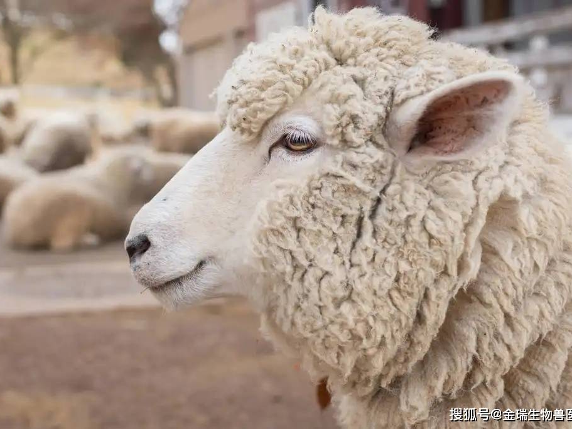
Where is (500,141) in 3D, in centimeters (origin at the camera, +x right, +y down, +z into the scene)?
(43, -15, 117)

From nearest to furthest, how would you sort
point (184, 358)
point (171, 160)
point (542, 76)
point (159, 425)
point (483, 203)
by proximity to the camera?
point (483, 203) < point (159, 425) < point (184, 358) < point (542, 76) < point (171, 160)

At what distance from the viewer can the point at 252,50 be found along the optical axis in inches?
52.7

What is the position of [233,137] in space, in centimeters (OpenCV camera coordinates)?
(-11, -17, 128)

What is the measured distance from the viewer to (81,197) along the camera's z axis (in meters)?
5.92

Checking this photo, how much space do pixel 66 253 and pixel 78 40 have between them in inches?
325

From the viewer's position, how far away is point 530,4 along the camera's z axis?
810 cm

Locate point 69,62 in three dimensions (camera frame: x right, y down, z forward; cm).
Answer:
(-454, -318, 1243)

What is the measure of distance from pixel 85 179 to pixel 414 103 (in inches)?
232

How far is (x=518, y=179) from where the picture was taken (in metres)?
1.14

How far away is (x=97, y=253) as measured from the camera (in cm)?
589

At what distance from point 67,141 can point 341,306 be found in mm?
8354

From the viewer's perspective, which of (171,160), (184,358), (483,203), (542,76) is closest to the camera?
(483,203)

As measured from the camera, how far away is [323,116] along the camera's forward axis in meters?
1.18

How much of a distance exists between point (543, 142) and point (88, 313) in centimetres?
361

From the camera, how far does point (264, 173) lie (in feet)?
4.07

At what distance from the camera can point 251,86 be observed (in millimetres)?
1221

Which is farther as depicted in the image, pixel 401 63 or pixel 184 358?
pixel 184 358

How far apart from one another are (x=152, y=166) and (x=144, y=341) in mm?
3828

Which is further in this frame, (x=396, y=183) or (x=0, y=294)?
(x=0, y=294)

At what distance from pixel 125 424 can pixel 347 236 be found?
1.94 meters

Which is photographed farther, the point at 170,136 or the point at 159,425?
the point at 170,136

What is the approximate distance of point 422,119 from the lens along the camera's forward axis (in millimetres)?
1136
